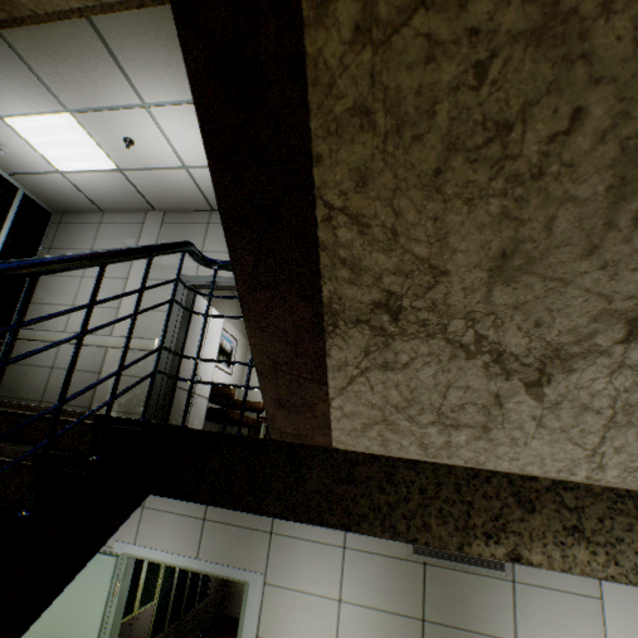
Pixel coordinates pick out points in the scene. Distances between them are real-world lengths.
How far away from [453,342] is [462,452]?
1.58 ft

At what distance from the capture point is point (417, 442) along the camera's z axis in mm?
1361

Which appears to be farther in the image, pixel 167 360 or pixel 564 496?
pixel 167 360

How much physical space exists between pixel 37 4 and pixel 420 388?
4.27m

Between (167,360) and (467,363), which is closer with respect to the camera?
(467,363)

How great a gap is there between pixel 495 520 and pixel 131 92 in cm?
480

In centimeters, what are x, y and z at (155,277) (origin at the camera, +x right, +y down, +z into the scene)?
(-247, -63, 584)

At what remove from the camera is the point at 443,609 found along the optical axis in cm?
408

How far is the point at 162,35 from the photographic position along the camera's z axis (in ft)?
11.3

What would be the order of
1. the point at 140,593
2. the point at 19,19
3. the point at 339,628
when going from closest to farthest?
the point at 19,19
the point at 339,628
the point at 140,593

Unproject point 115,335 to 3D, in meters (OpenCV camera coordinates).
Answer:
(-2.95, 0.23, 5.58)

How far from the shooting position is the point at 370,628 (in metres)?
4.10

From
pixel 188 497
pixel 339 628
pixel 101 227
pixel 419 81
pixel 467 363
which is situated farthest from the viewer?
pixel 101 227

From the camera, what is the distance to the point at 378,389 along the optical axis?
4.03ft

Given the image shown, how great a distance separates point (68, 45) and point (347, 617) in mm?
6235

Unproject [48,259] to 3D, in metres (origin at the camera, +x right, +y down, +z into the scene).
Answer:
(-0.88, -0.19, 1.23)

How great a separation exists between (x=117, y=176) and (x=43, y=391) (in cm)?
325

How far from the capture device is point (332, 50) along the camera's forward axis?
27.3 inches

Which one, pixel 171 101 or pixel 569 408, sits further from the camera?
pixel 171 101

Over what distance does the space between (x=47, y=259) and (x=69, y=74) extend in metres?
3.93

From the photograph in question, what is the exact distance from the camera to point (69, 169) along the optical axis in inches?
212

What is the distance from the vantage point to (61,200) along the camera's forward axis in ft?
20.3

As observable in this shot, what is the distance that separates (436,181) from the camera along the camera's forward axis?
0.81 m
